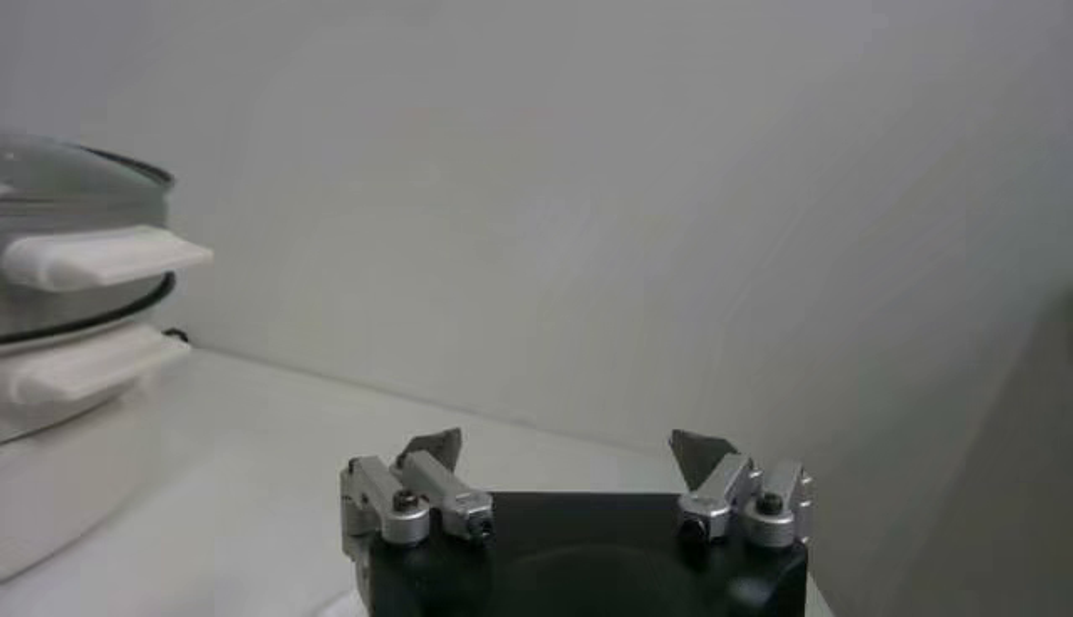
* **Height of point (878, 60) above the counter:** 43 cm
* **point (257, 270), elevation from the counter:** 11 cm
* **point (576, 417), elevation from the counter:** 3 cm
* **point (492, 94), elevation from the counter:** 34 cm
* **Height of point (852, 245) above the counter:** 27 cm
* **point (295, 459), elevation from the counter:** 0 cm
